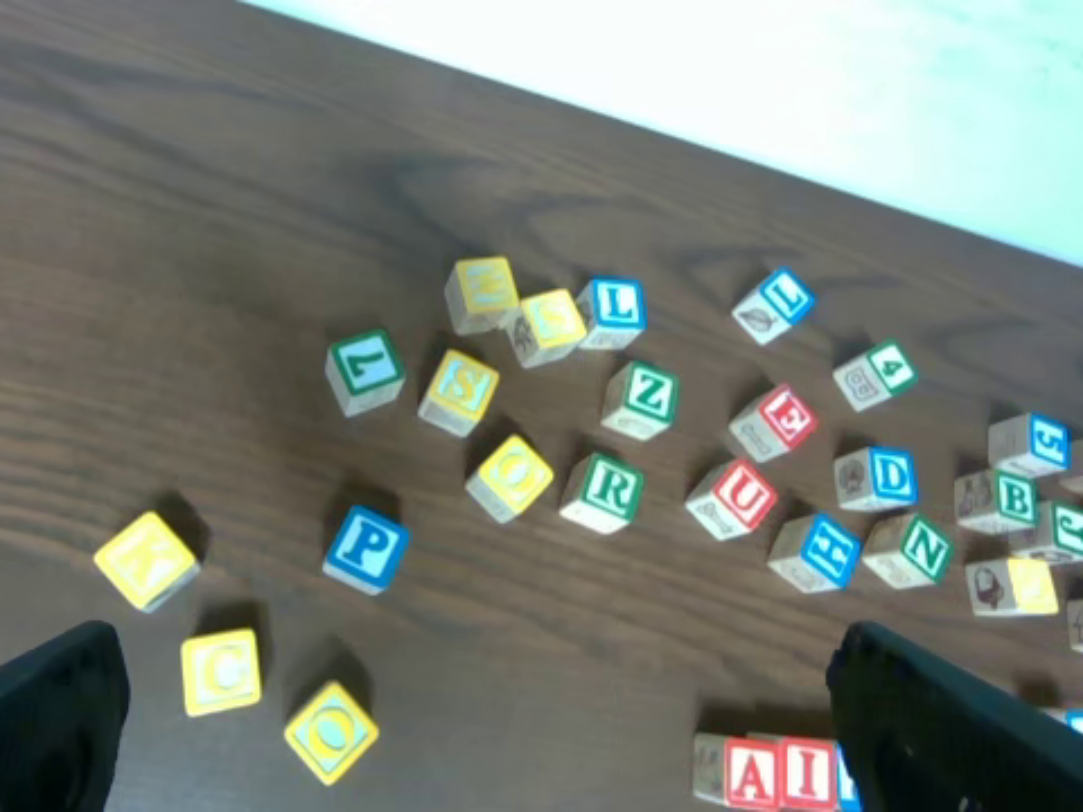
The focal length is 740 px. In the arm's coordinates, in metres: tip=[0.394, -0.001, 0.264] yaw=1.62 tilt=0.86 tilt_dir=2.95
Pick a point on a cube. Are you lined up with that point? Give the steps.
Cube: pixel (328, 729)
Going straight down, the gripper lands at: (317, 683)
Gap right in the image: about 0.006 m
Gap up in the image: about -0.018 m
Image right, in the arm's axes = (cos(yaw), sin(yaw)) = (cos(1.62), sin(1.62)) = (-0.049, 0.999)
Image up, in the arm's axes = (-sin(yaw), cos(yaw)) = (-0.999, -0.049)
Move = gap right * image right + gap up * image up = 0.006 * (-0.049, 0.999) + (-0.018) * (-0.999, -0.049) = (0.018, 0.007) m
New position = tip + move = (0.394, -0.001) + (0.018, 0.007) = (0.412, 0.006) m
Distance to move = sqrt(0.018^2 + 0.007^2) = 0.019 m
Lined up (within 0.02 m)? 0.019 < 0.02, so yes
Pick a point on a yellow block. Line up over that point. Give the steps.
Yellow block: pixel (219, 655)
Going straight down, the gripper lands at: (317, 683)
Gap right in the image: about -0.042 m
Gap up in the image: about 0.011 m
Image right, in the arm's axes = (cos(yaw), sin(yaw)) = (cos(1.62), sin(1.62)) = (-0.049, 0.999)
Image up, in the arm's axes = (-sin(yaw), cos(yaw)) = (-0.999, -0.049)
Move = gap right * image right + gap up * image up = -0.042 * (-0.049, 0.999) + 0.011 * (-0.999, -0.049) = (-0.009, -0.042) m
New position = tip + move = (0.394, -0.001) + (-0.009, -0.042) = (0.385, -0.043) m
Distance to move = sqrt((-0.009)^2 + (-0.042)^2) = 0.043 m
Lined up to begin with (within 0.02 m)? 0.043 >= 0.02, so no
